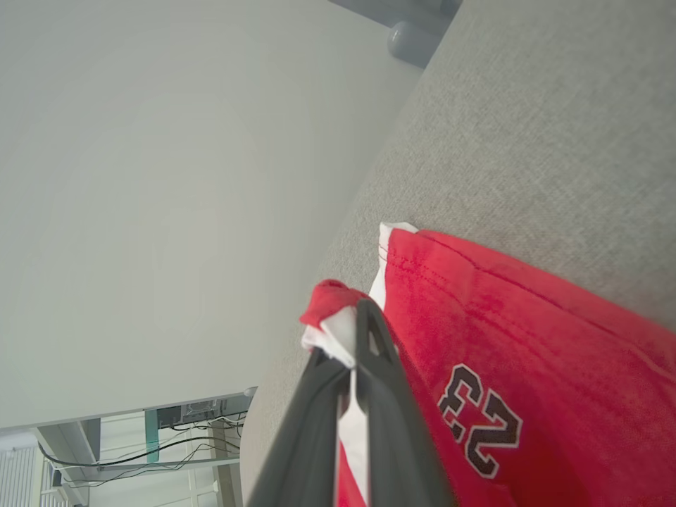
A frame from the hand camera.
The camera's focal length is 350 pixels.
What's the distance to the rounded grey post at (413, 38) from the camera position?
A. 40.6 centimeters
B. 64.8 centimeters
A
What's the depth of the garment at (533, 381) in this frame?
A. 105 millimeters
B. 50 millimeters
A
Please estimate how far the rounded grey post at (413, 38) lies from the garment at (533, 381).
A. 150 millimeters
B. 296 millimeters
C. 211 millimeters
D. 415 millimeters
D
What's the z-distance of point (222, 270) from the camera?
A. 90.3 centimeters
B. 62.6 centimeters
B
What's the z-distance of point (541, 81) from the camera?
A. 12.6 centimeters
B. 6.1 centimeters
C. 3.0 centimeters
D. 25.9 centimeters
A
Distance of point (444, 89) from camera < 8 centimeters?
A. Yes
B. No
B
